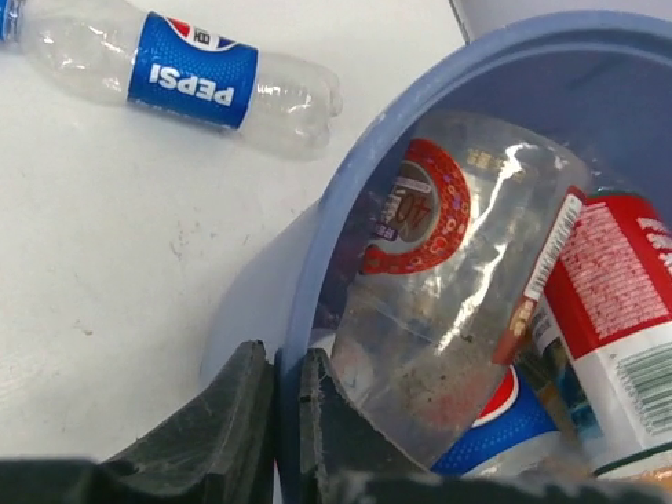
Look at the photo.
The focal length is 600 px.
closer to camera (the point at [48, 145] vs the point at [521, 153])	the point at [521, 153]
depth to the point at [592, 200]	21.8 cm
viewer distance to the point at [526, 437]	19.6 cm
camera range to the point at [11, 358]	33.9 cm
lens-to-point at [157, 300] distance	38.9 cm
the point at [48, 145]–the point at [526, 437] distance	33.5 cm
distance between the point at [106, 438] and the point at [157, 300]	9.3 cm
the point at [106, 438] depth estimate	35.3 cm
